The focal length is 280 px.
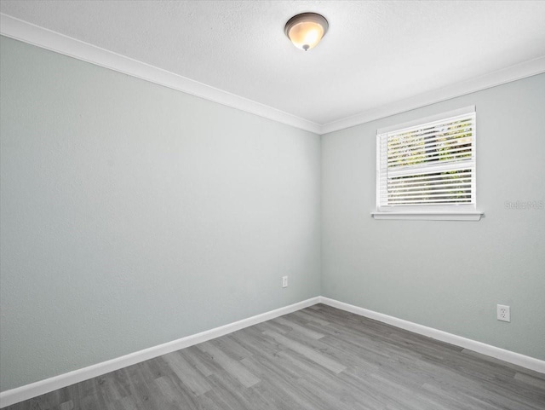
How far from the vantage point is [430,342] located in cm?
267

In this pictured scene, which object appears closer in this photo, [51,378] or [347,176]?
[51,378]

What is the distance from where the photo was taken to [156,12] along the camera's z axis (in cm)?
174

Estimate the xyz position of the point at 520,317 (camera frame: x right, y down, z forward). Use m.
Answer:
(2.01, 0.91, 2.28)

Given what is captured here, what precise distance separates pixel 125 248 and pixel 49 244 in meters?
0.48

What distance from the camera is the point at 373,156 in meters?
3.32

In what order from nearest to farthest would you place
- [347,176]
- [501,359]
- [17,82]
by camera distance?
[17,82], [501,359], [347,176]

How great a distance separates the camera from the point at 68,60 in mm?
2041

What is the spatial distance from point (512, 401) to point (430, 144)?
2.15 meters

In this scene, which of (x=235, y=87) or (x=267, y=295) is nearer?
(x=235, y=87)

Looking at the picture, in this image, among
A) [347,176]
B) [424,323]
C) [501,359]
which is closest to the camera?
[501,359]

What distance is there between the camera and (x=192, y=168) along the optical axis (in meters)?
2.65

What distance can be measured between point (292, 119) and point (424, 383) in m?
2.92

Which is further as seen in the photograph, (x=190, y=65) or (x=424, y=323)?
(x=424, y=323)

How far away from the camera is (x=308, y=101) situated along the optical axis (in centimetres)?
309

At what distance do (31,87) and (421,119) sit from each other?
3.33 m

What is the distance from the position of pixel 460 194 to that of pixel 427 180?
0.34 m

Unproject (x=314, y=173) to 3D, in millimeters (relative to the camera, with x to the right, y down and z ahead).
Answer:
(575, -430, 3838)

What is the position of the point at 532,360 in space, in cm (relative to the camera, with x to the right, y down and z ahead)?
(203, 121, 219)

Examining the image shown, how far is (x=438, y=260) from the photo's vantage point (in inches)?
109

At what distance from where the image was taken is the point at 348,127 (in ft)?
11.7

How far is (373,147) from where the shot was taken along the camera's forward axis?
3322mm

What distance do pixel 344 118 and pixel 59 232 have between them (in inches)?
125
